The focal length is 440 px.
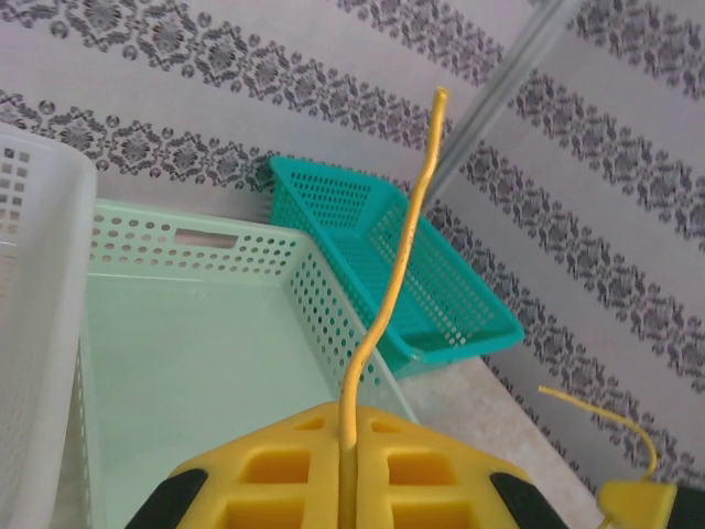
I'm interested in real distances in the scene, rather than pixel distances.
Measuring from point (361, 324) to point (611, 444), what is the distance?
1.478ft

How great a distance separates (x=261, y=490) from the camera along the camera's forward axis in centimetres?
6.0

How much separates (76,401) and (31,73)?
30.6cm

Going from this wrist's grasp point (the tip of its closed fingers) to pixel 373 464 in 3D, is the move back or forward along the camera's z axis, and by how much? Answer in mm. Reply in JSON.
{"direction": "back", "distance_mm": 26}

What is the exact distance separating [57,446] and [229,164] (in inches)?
17.16

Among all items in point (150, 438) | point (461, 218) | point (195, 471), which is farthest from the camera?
point (461, 218)

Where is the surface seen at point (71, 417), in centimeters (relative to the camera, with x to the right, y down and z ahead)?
(-19.6, 10.7, 30.7)

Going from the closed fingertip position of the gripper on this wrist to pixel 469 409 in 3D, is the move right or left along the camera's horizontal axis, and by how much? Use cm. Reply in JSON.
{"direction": "right", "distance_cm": 16.3}

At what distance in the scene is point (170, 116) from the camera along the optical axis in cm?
49.2

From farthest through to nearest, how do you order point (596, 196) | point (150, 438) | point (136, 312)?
point (596, 196) > point (136, 312) > point (150, 438)

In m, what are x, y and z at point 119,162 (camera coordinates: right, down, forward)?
(-0.261, -0.122, 0.498)

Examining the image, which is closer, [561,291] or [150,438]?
[150,438]

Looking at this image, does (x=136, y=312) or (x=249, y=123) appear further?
(x=249, y=123)

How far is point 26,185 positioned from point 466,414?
539mm

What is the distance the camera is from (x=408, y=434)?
0.077 m

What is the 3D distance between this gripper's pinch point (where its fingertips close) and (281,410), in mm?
343

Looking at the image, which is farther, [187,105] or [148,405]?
[187,105]

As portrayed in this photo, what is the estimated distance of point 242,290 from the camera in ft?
1.679

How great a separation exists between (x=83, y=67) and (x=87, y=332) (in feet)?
0.918

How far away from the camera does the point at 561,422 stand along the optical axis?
666mm

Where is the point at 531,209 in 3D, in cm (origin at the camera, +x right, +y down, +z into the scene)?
(30.3, -9.4, 70.1)

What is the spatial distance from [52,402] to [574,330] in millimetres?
662

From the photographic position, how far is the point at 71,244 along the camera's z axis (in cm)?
30.1

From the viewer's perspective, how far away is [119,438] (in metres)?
0.322

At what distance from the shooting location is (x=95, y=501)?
0.218 metres

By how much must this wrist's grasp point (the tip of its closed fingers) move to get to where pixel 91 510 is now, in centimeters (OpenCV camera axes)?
(-12.8, 8.7, 12.1)

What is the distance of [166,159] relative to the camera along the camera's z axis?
527 mm
